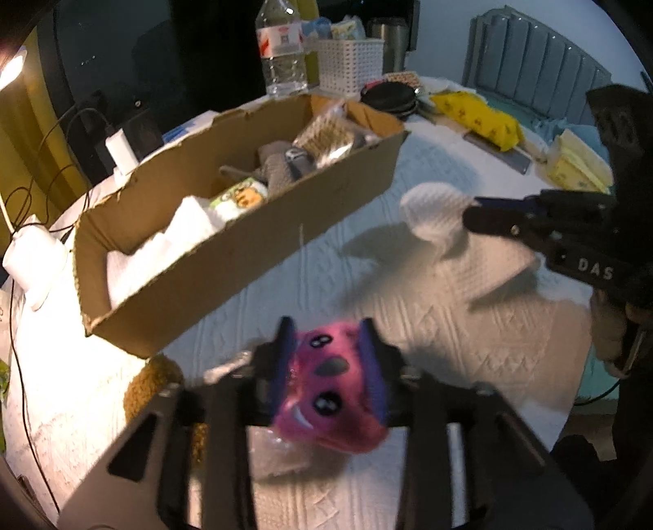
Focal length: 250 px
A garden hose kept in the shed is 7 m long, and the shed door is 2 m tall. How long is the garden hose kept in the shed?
The garden hose is 7 m long.
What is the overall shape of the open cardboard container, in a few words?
A long, shallow rectangle
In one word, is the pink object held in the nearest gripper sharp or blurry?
Blurry
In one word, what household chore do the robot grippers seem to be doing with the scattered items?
Tidying
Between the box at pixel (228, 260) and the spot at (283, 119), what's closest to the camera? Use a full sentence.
Comparing the box at pixel (228, 260) and the spot at (283, 119), the smaller distance from the camera belongs to the box at pixel (228, 260).
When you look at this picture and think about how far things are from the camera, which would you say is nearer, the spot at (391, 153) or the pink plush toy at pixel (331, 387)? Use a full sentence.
Depth-wise, of the spot at (391, 153) and the pink plush toy at pixel (331, 387), the nearer is the pink plush toy at pixel (331, 387).
